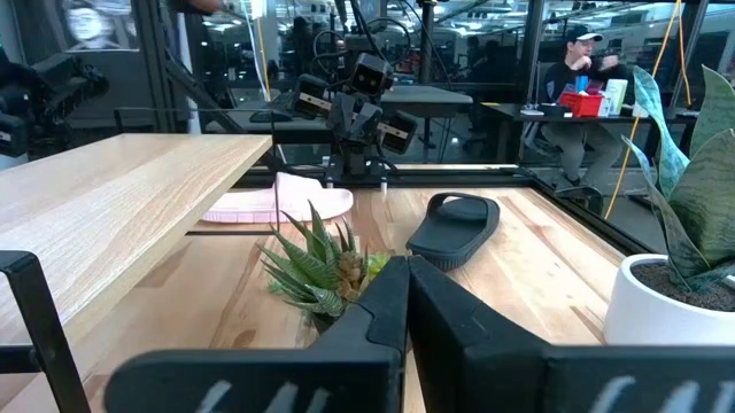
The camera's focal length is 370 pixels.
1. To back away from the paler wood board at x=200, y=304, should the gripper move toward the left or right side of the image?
right
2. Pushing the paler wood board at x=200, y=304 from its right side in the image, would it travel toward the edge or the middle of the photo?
the edge
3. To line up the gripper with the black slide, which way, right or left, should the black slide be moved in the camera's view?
left
